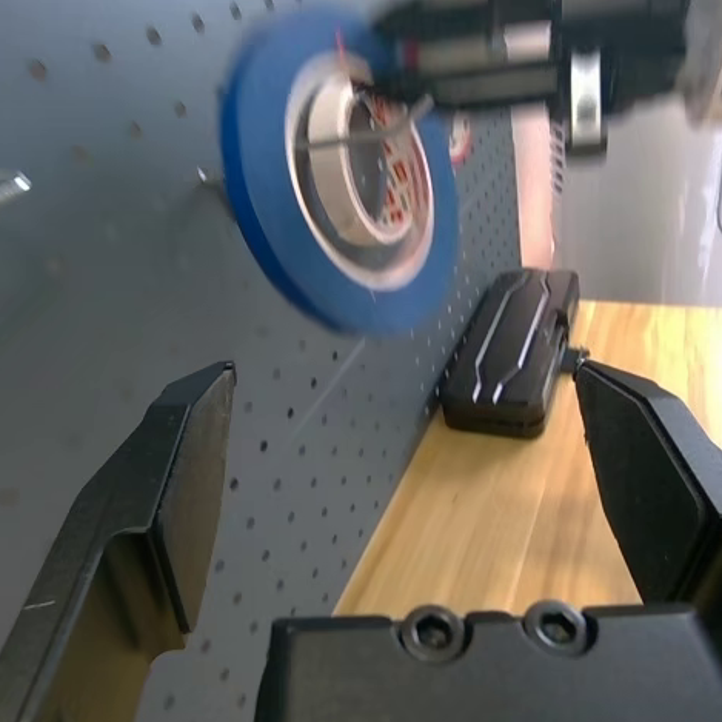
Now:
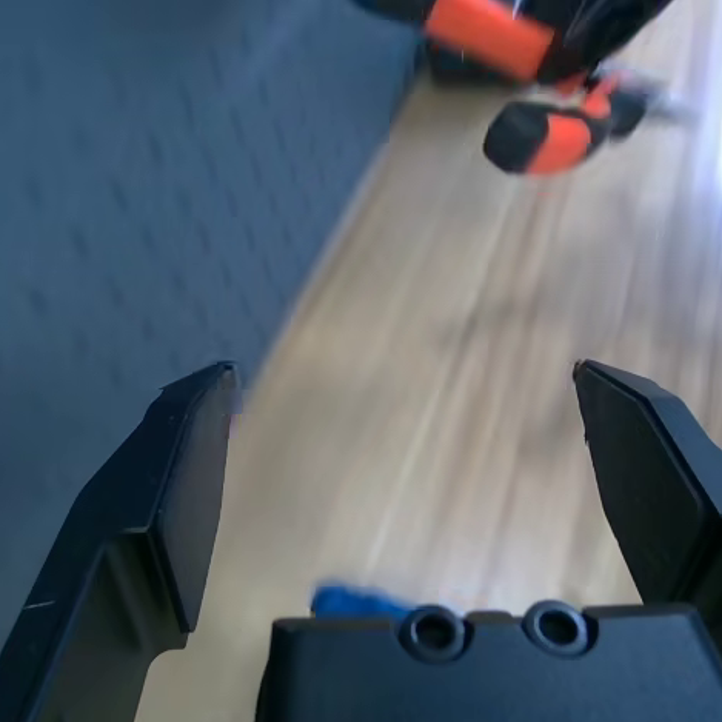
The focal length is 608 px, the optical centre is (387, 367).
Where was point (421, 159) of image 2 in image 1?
[431, 506]
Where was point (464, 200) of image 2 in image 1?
[473, 557]
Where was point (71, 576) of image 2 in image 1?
on the gripper
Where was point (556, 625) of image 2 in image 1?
on the gripper
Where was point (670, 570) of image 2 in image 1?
on the gripper
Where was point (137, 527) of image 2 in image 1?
on the gripper
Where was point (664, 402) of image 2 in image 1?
on the gripper
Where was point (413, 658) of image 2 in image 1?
on the gripper
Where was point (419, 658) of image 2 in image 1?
on the gripper
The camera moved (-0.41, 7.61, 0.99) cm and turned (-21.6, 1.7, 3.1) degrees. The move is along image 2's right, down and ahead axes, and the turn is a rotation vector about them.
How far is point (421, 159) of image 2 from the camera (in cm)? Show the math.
In image 1: (431, 506)
Lens distortion: small
With the camera's turn undone = (431, 506) rotated by (21.6, -1.7, -3.1) degrees = (413, 272)
Disparity in y = 272 − 159 = 113 px
Pixels from centre = 272 − 367 = -95 px
Depth = (focal length × move down − pixels from centre × move ahead) ÷ disparity = (608 × 7.61 − (-95) × 0.99) ÷ 113 = (4626.88 − (-94.05)) ÷ 113 = 4720.93 ÷ 113 = 41.8 cm
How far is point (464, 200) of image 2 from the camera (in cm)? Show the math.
In image 1: (473, 557)
Lens distortion: small
With the camera's turn undone = (473, 557) rotated by (21.6, -1.7, -3.1) degrees = (455, 318)
Disparity in y = 318 − 200 = 118 px
Pixels from centre = 318 − 367 = -49 px
Depth = (focal length × move down − pixels from centre × move ahead) ÷ disparity = (608 × 7.61 − (-49) × 0.99) ÷ 118 = (4626.88 − (-48.51)) ÷ 118 = 4675.39 ÷ 118 = 39.6 cm
